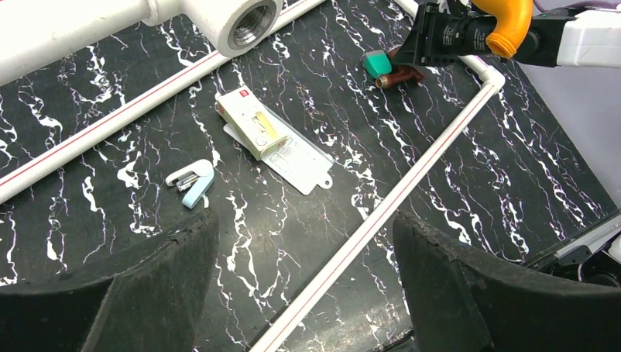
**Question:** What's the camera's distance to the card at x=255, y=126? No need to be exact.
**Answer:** ~0.50 meters

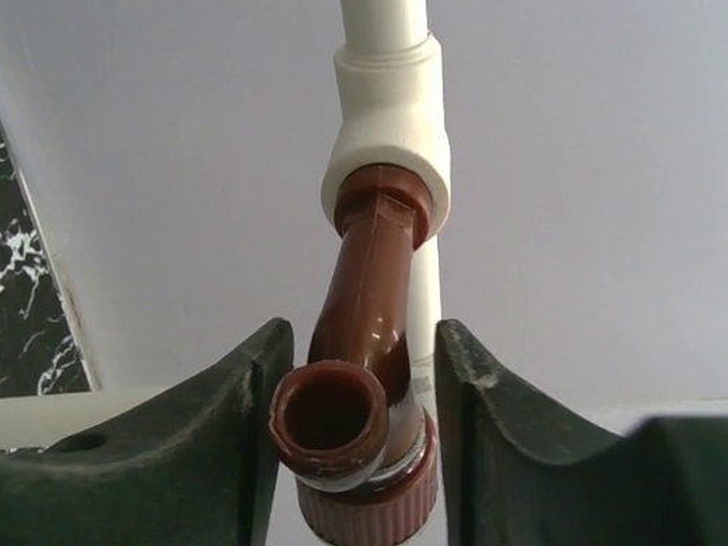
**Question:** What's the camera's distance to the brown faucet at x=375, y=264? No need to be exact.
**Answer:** ~0.14 meters

